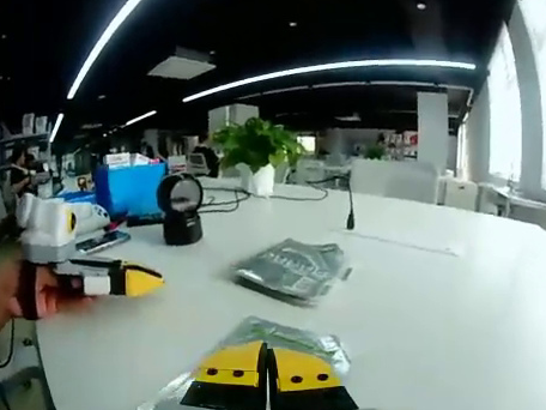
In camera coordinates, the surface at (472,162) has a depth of 3.782 metres.
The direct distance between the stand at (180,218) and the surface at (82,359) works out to 0.327 metres.
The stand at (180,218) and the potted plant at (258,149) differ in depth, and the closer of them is the stand.
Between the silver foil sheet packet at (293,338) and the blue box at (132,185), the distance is 0.700 metres.
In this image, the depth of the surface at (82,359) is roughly 0.157 metres.
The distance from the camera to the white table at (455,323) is 0.208 metres.
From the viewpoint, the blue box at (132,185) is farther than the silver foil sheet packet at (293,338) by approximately 0.492 metres.
